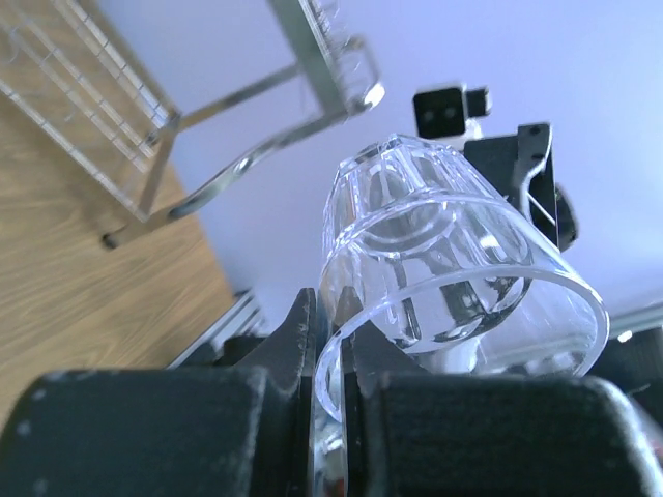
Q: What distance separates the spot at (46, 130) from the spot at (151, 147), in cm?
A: 24.6 cm
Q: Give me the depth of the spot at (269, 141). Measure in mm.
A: 512 mm
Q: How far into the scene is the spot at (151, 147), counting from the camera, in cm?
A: 67.5 cm
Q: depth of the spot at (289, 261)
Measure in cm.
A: 84.0 cm
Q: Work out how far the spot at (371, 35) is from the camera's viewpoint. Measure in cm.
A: 71.3 cm
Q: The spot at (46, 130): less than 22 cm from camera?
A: no
